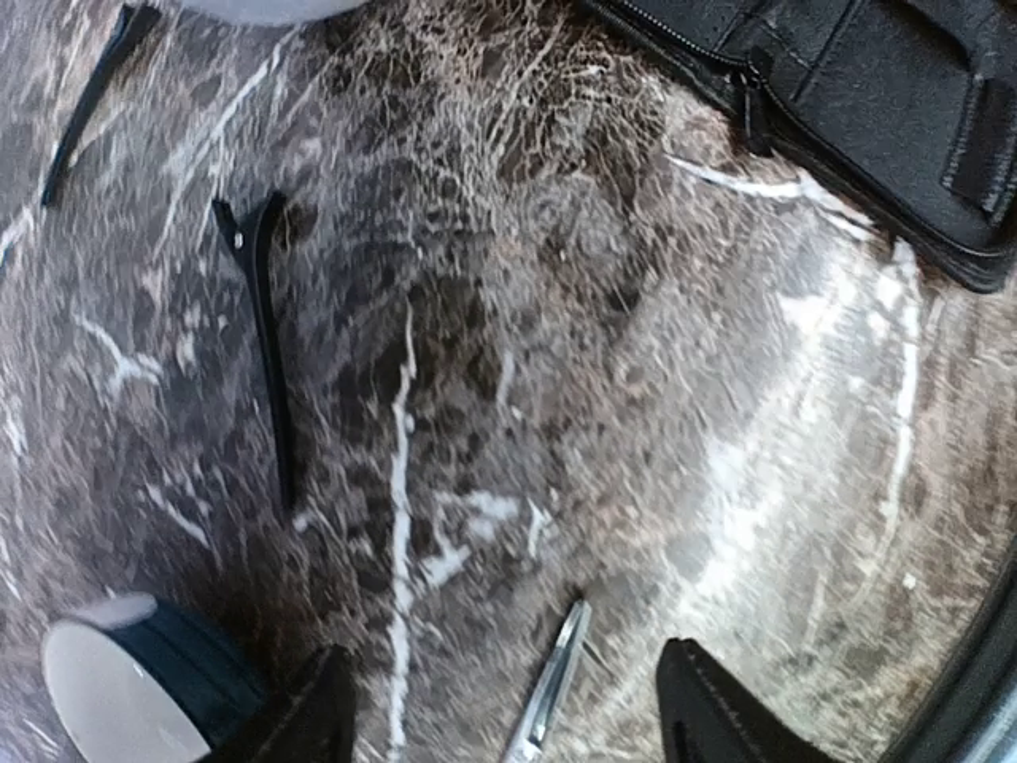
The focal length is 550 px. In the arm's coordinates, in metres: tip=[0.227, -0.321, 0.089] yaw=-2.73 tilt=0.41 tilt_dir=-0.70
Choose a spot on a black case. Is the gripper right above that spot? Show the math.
Black case: pixel (887, 96)
Where the gripper would land: (552, 535)
Error right in the picture ≈ 0.118 m
Error up in the picture ≈ 0.143 m
Picture right, in the arm's axes = (cos(yaw), sin(yaw)) = (cos(-2.73), sin(-2.73)) = (-0.916, -0.400)
Picture up, in the arm's axes = (-sin(yaw), cos(yaw)) = (0.400, -0.916)
Move = error right × picture right + error up × picture up = 0.118 × (-0.916, -0.400) + 0.143 × (0.400, -0.916) = (-0.051, -0.178) m
Target = tip + move = (0.227, -0.321) + (-0.051, -0.178) = (0.176, -0.499) m
Length of the move = √((-0.051)² + (-0.178)²) = 0.185 m
Lined up (within 0.02 m)? 0.185 ≥ 0.02, so no
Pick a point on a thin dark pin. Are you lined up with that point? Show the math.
Thin dark pin: pixel (135, 23)
Where the gripper would land: (552, 535)
Error right in the picture ≈ -0.200 m
Error up in the picture ≈ 0.237 m
Picture right, in the arm's axes = (cos(yaw), sin(yaw)) = (cos(-2.73), sin(-2.73)) = (-0.916, -0.400)
Picture up, in the arm's axes = (-sin(yaw), cos(yaw)) = (0.400, -0.916)
Move = error right × picture right + error up × picture up = -0.200 × (-0.916, -0.400) + 0.237 × (0.400, -0.916) = (0.278, -0.137) m
Target = tip + move = (0.227, -0.321) + (0.278, -0.137) = (0.505, -0.458) m
Length of the move = √(0.278² + (-0.137)²) = 0.310 m
Lined up (within 0.02 m)? 0.310 ≥ 0.02, so no
